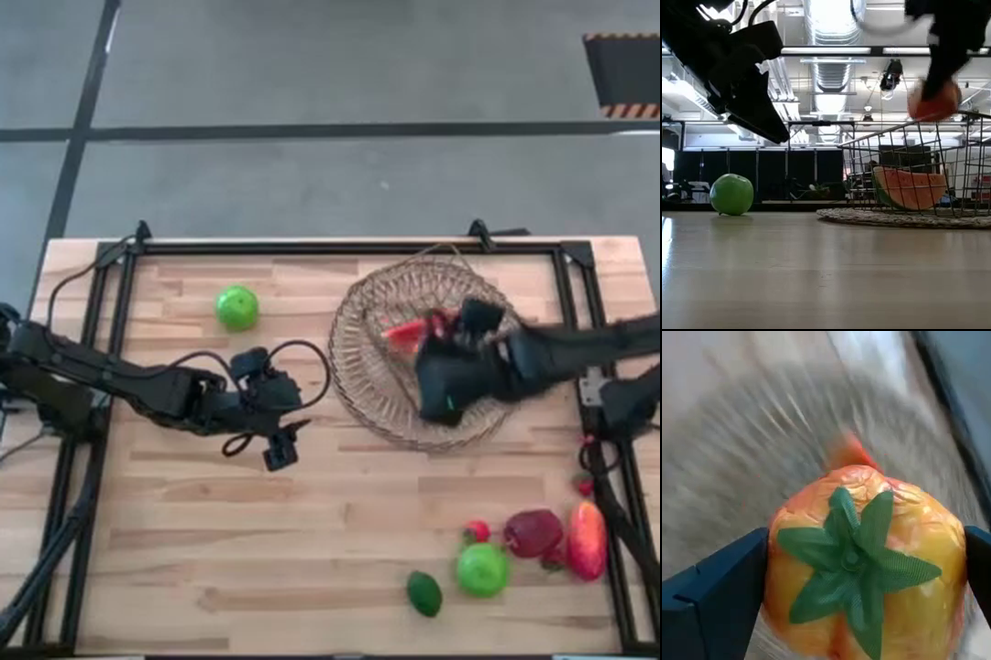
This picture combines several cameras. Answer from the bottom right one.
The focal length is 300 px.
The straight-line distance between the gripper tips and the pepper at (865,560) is 2.2 cm.
